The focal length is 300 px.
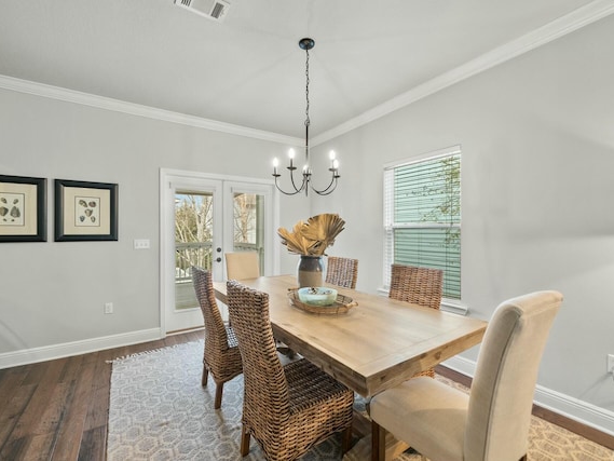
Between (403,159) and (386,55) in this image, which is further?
(403,159)

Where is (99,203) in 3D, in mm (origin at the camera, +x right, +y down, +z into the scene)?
(-2279, -298, 3289)

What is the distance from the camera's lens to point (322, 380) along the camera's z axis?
1.70 m

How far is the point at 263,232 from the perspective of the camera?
4509 mm

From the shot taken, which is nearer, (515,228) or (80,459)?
(80,459)

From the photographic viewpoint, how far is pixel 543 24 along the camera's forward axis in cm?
214

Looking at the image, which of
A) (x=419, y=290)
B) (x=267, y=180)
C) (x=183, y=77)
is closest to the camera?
(x=419, y=290)

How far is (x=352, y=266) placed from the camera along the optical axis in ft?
9.56

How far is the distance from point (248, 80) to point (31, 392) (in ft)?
10.7

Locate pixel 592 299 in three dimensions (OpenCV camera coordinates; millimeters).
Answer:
(1928, 465, 2010)

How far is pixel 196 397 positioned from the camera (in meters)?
2.34

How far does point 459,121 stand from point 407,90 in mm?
671

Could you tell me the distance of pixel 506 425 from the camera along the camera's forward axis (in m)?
1.12

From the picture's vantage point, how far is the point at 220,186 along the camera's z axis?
4.08 meters

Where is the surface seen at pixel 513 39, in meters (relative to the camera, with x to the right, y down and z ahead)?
(1.59, -1.48, 2.31)

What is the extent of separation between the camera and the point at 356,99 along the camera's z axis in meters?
3.33

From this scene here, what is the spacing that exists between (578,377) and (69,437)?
3410 millimetres

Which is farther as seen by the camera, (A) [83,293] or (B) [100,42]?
(A) [83,293]

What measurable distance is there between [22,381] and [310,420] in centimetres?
274

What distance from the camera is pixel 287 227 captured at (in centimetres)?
464

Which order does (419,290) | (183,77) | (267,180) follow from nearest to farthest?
(419,290)
(183,77)
(267,180)

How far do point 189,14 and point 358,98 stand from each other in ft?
6.15

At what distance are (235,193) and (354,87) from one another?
6.95 feet
